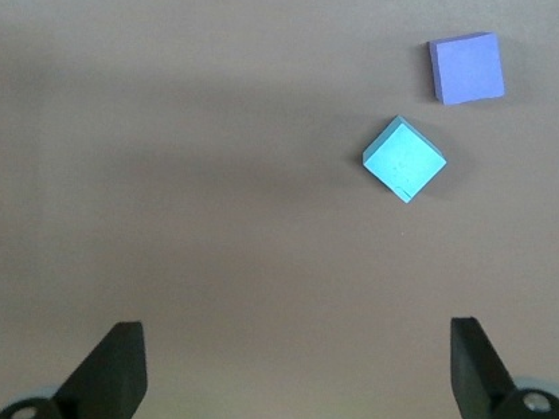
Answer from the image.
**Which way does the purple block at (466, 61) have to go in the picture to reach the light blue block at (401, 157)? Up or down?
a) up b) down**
b

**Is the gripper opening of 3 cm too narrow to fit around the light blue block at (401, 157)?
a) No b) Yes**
b

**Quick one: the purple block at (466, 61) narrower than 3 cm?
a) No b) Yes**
a

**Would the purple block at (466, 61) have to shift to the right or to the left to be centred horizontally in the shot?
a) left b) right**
a

